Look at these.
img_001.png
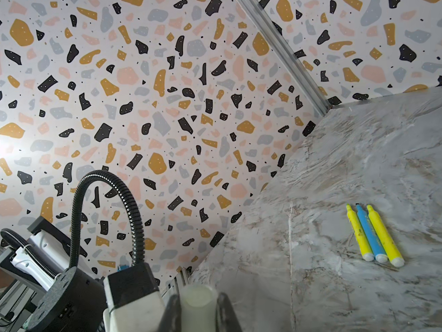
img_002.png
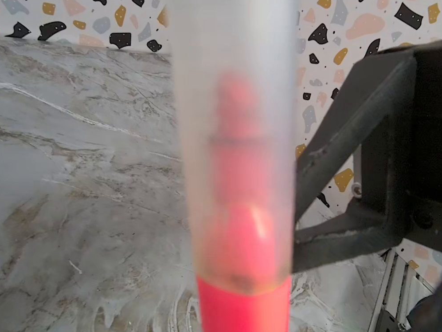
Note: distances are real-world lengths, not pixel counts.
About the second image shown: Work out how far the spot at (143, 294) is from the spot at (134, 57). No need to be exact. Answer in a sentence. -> The real-world distance between the spot at (143, 294) and the spot at (134, 57) is approximately 54 cm.
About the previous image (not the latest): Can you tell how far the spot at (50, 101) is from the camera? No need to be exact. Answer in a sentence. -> From where the picture was taken, the spot at (50, 101) is about 62 cm away.
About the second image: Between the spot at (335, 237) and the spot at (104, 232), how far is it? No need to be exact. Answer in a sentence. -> The distance from the spot at (104, 232) to the spot at (335, 237) is 32 cm.
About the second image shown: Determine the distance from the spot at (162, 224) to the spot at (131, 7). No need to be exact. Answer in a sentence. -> The straight-line distance between the spot at (162, 224) and the spot at (131, 7) is 51 cm.
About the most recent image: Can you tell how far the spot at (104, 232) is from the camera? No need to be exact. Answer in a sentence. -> The distance from the camera to the spot at (104, 232) is 36 cm.
